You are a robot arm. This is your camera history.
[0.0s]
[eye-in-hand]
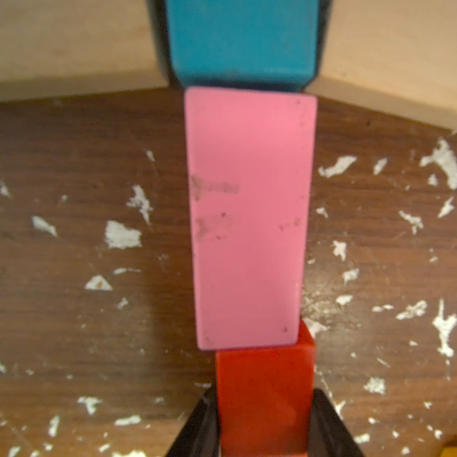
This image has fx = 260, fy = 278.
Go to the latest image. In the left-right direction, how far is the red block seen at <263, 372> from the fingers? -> Right 0.1 centimeters
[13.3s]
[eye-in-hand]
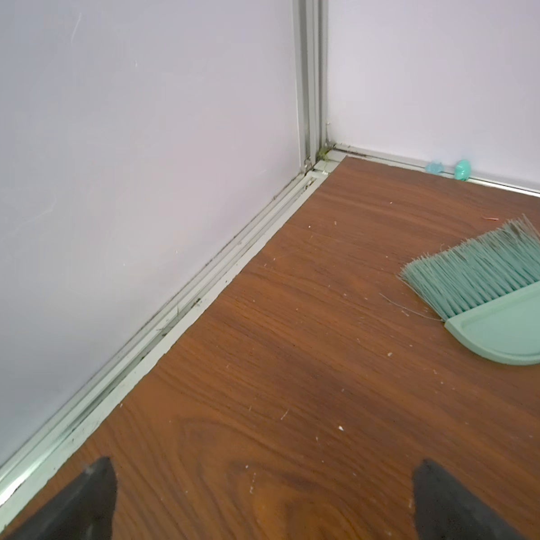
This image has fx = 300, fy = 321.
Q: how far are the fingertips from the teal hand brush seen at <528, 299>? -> Approximately 27.1 centimeters
